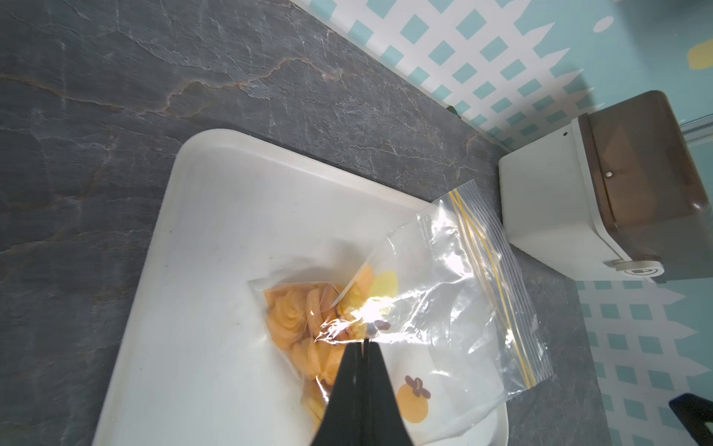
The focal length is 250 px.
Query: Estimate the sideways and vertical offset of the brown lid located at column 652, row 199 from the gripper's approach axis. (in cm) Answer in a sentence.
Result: In the tool frame, pointing the fingers straight at the brown lid located at column 652, row 199 calls for a shift of 35.1 centimetres to the right and 2.9 centimetres down.
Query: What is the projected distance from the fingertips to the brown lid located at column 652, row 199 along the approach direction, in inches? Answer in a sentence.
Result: The approach depth from the fingertips to the brown lid located at column 652, row 199 is about 8.4 inches.
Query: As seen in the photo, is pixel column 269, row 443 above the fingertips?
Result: No.
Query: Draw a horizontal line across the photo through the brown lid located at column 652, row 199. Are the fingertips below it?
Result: Yes.
